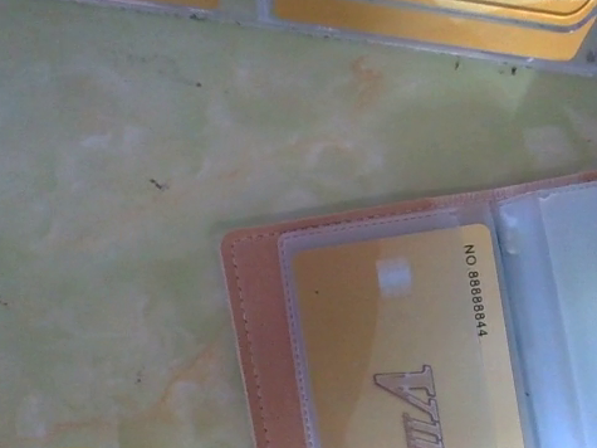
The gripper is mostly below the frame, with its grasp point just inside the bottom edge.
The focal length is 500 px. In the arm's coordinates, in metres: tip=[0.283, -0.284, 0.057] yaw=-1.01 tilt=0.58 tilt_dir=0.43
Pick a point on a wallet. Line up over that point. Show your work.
Wallet: at (450, 352)
Where the gripper would land: (335, 409)
Gap right in the image ≈ 0.031 m
Gap up in the image ≈ 0.016 m
Image right, in the arm's axes = (cos(yaw), sin(yaw)) = (cos(-1.01), sin(-1.01)) = (0.532, -0.847)
Image up, in the arm's axes = (-sin(yaw), cos(yaw)) = (0.847, 0.532)
Move = gap right × image right + gap up × image up = 0.031 × (0.532, -0.847) + 0.016 × (0.847, 0.532) = (0.030, -0.018) m
Goal = tip + move = (0.283, -0.284) + (0.030, -0.018) = (0.313, -0.302) m
Distance to move = √(0.030² + (-0.018)²) = 0.035 m
Lined up already (within 0.02 m)? 0.035 ≥ 0.02, so no
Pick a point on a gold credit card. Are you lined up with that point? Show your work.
Gold credit card: at (417, 432)
Where the gripper would land: (335, 409)
Gap right in the image ≈ 0.022 m
Gap up in the image ≈ -0.006 m
Image right, in the arm's axes = (cos(yaw), sin(yaw)) = (cos(-1.01), sin(-1.01)) = (0.532, -0.847)
Image up, in the arm's axes = (-sin(yaw), cos(yaw)) = (0.847, 0.532)
Move = gap right × image right + gap up × image up = 0.022 × (0.532, -0.847) + (-0.006) × (0.847, 0.532) = (0.007, -0.022) m
Goal = tip + move = (0.283, -0.284) + (0.007, -0.022) = (0.290, -0.306) m
Distance to move = √(0.007² + (-0.022)²) = 0.023 m
Lined up (within 0.02 m)? 0.023 ≥ 0.02, so no
